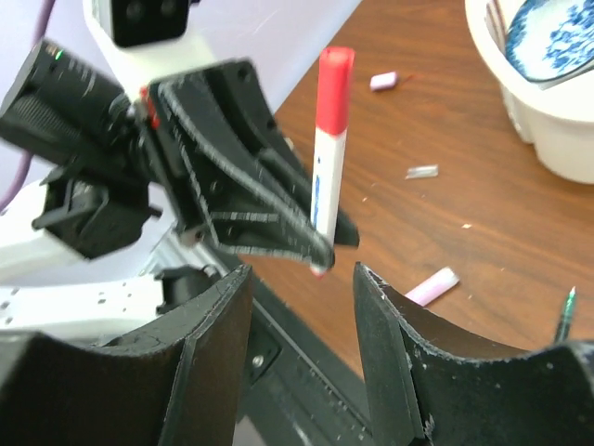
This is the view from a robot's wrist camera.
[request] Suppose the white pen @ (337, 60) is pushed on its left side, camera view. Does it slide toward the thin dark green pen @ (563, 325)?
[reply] yes
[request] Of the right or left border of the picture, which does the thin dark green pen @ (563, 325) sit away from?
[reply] left
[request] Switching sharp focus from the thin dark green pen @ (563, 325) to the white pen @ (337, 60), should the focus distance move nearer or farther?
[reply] nearer
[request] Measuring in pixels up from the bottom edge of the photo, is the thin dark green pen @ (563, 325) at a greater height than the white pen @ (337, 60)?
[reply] no
